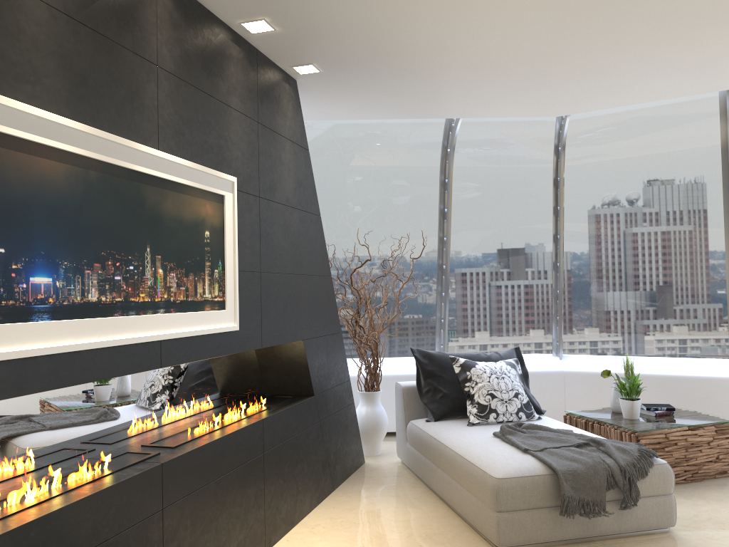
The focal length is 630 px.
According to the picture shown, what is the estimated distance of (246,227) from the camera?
3.48m

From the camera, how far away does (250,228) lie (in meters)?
3.52

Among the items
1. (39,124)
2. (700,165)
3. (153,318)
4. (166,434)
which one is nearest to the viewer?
(39,124)

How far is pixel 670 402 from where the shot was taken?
596cm

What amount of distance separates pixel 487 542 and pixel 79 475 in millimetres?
2321

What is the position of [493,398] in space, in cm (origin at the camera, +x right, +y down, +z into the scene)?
(98, 95, 479)

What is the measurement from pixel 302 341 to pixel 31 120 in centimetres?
246

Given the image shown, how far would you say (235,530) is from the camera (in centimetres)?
327

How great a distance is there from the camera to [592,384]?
6.32 m

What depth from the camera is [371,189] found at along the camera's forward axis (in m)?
6.44

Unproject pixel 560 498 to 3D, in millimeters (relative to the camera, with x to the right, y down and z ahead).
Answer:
(1114, 1280, 3586)

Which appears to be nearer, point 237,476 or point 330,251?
point 237,476

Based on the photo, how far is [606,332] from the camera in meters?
6.68

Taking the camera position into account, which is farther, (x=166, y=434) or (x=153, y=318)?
(x=166, y=434)

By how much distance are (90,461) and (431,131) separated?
4597 millimetres

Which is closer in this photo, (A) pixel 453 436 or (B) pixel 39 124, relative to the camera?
(B) pixel 39 124

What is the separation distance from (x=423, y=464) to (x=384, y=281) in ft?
7.05

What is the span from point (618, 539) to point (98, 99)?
11.7 ft

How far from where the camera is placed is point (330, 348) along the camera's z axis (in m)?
4.71

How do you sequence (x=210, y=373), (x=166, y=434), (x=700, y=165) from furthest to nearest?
(x=700, y=165) → (x=210, y=373) → (x=166, y=434)

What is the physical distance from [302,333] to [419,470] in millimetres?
1531

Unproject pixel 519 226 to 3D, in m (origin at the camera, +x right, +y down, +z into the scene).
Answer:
(1.62, -0.50, 6.61)

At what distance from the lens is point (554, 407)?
21.1 ft
